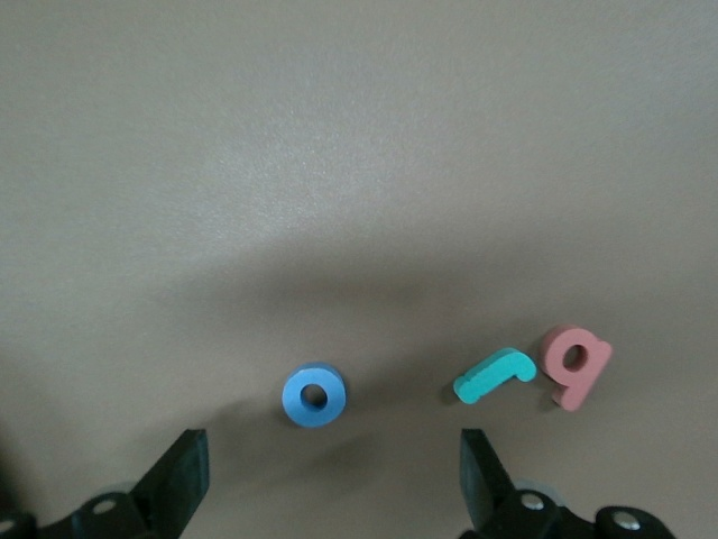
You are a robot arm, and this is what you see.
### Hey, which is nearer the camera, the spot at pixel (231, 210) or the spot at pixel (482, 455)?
Pretty sure it's the spot at pixel (482, 455).

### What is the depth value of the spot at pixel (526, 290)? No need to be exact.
Its depth is about 18 cm.

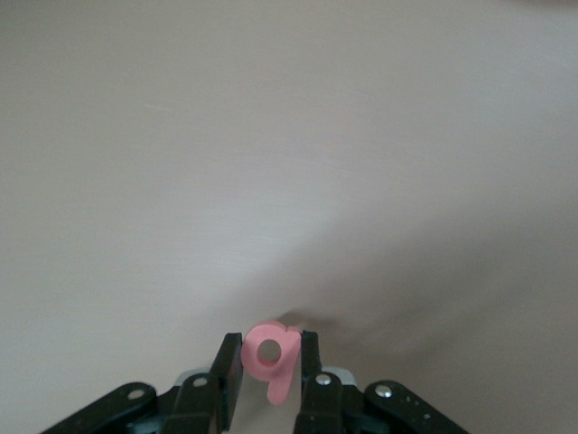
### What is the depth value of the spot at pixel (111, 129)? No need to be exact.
Its depth is about 21 cm.

